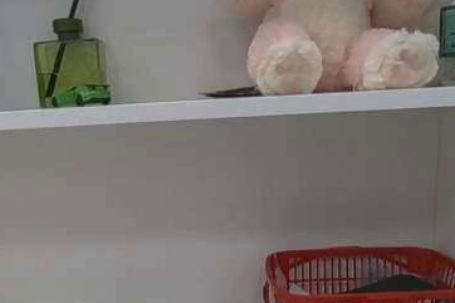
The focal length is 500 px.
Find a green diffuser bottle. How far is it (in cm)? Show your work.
Location: (71, 62)
Opposite edges: (37, 66), (104, 58)
Size in the image = √((104 − 37)² + (66 − 58)²) = 67 px
Real size ≈ 8.8 cm
Distance from the camera = focal length × real size ÷ size in the image = 500 × 8.8 ÷ 67 = 65.7 cm
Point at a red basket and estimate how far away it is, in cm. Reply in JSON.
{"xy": [328, 273], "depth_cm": 70.8}
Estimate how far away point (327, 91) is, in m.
0.55
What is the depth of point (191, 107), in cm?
45.7
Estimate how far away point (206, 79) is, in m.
0.67
